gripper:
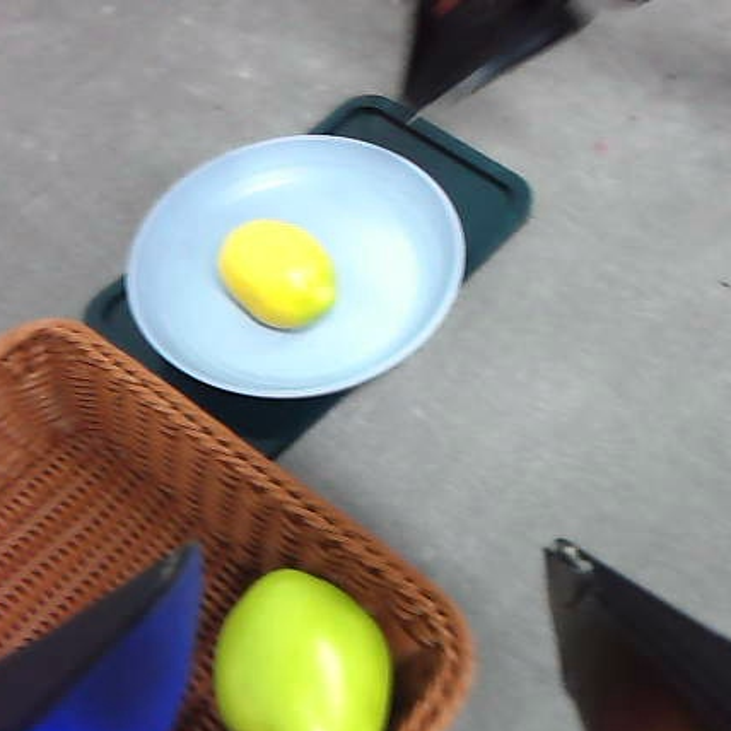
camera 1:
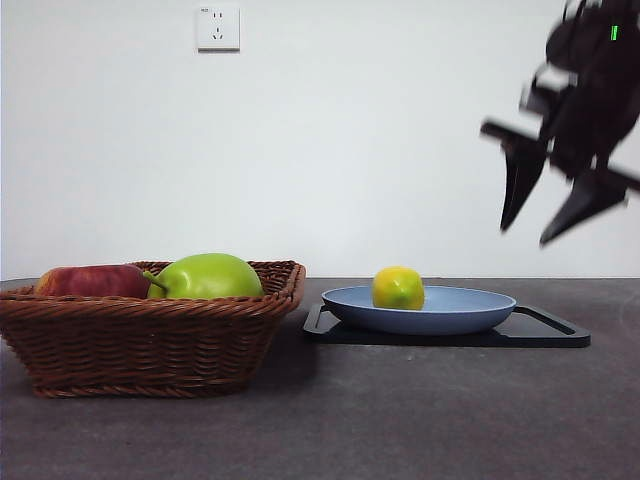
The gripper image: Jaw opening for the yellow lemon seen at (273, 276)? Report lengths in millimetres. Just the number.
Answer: 69
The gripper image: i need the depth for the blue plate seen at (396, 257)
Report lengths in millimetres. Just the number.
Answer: 488
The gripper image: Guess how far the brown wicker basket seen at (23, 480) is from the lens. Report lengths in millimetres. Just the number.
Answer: 425
